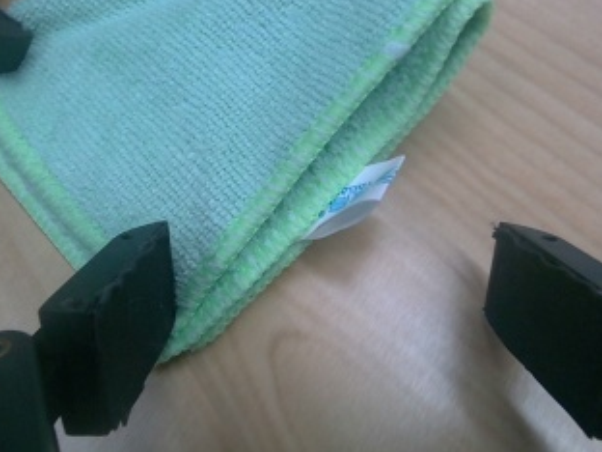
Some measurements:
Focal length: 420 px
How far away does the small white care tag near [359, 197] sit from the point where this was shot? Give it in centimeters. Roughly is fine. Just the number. 9
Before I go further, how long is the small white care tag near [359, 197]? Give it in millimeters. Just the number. 25
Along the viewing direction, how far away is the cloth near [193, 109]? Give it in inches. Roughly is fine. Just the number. 4
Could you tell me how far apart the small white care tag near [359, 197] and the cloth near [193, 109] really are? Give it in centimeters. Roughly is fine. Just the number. 5
